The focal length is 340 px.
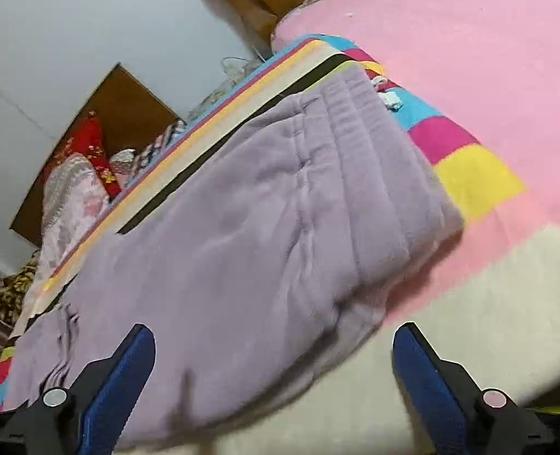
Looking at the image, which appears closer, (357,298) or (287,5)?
(357,298)

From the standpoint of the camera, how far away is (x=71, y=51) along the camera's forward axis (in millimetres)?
1393

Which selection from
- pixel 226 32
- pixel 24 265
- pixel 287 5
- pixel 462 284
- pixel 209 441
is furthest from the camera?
pixel 24 265

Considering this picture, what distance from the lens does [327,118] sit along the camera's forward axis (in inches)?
8.51

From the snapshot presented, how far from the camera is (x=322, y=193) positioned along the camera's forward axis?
0.562ft

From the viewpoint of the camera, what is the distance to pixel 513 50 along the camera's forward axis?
0.28 m

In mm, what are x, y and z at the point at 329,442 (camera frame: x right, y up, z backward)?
(21, -88, -118)

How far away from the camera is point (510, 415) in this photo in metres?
0.06

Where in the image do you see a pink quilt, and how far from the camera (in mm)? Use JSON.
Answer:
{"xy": [519, 58], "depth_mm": 270}

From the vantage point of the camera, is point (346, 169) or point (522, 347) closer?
point (522, 347)

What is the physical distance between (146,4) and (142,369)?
1.81 m

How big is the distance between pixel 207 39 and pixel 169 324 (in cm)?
168.4

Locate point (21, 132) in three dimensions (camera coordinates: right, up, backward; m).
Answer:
(-1.597, 0.613, -1.593)

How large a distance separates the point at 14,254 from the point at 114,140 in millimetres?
1427

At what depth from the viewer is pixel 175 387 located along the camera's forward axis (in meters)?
0.17

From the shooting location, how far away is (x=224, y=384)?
5.84 inches

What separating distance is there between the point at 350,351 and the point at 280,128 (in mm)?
165

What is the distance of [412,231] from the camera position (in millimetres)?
129
